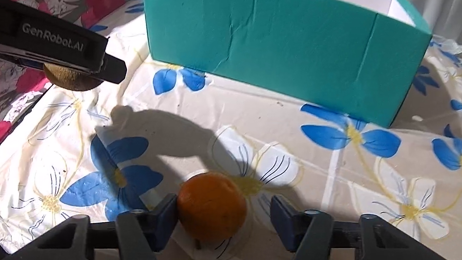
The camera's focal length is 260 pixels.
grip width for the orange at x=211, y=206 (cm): 3
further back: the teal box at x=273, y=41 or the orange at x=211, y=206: teal box
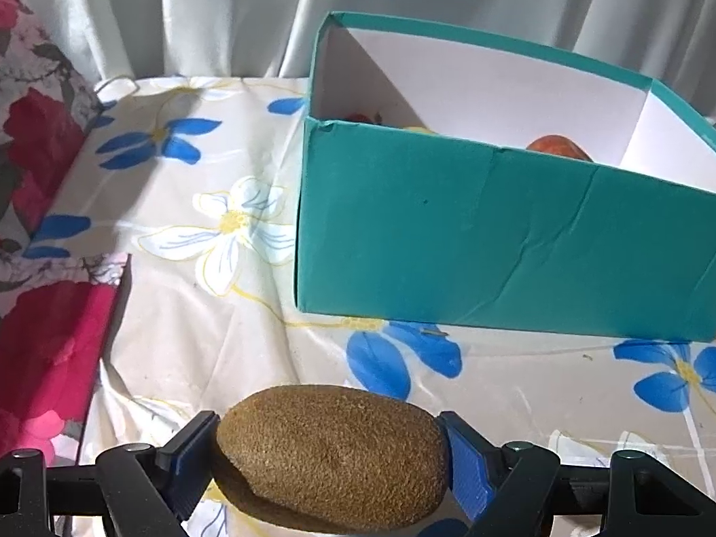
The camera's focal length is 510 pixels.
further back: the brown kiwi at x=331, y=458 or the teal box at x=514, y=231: teal box
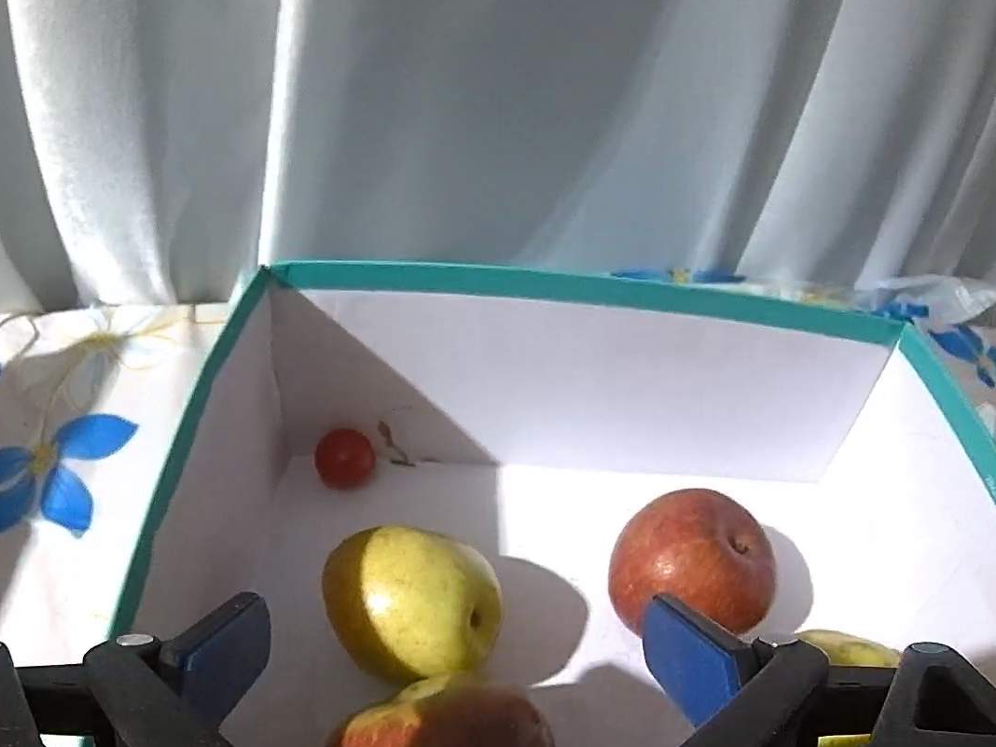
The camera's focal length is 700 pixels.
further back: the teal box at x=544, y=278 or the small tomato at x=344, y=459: small tomato
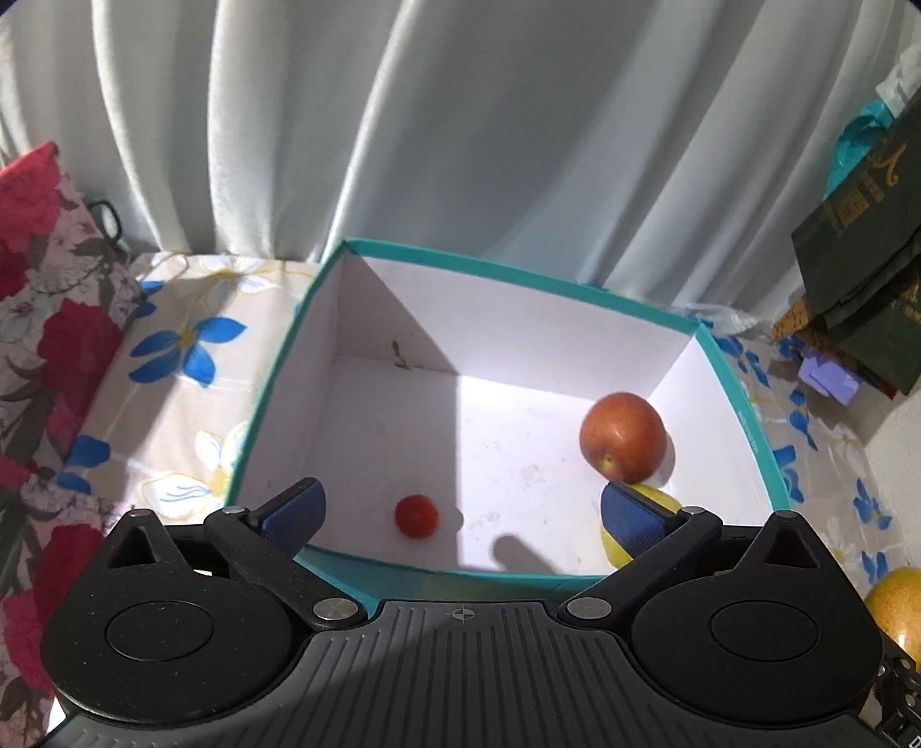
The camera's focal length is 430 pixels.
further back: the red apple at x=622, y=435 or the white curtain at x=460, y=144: white curtain
